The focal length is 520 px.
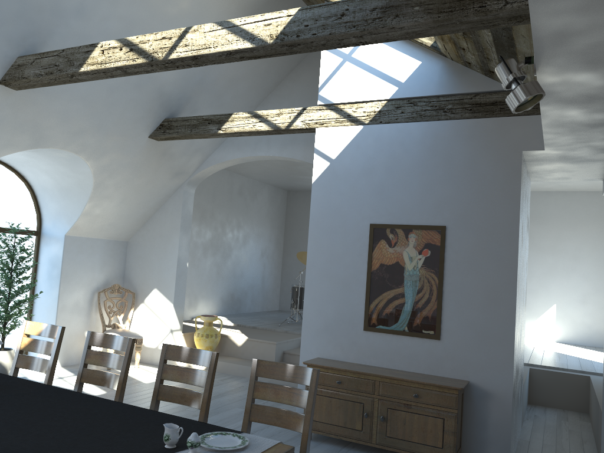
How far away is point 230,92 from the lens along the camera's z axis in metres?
6.84

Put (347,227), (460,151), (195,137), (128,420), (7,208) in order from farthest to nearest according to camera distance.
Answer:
(7,208), (195,137), (347,227), (460,151), (128,420)

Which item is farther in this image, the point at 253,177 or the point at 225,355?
the point at 253,177

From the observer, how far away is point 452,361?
185 inches

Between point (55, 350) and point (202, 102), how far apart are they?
369 cm

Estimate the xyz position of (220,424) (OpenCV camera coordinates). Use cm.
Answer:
(-81, 196, 519)

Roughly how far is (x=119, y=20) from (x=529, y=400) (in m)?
6.75

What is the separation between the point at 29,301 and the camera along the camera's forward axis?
6614 mm

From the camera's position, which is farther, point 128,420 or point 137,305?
point 137,305

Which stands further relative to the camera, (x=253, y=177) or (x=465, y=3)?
(x=253, y=177)

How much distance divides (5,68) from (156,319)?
422cm

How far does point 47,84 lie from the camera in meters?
4.75

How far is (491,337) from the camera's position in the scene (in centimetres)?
458

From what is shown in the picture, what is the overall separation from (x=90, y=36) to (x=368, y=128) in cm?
284

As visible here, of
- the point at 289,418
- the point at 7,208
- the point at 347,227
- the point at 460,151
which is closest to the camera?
the point at 289,418

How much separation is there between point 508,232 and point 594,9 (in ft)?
8.78

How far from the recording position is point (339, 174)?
17.6 ft

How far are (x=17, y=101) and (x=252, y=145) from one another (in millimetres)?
3095

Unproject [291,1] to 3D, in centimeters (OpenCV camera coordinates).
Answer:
(-13, -265, 617)

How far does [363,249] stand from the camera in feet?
17.0

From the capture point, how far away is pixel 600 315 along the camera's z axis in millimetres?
9782

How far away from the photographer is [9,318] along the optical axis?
6465 mm

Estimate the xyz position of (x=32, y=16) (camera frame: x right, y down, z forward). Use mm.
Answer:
(-2334, -1818, 4534)
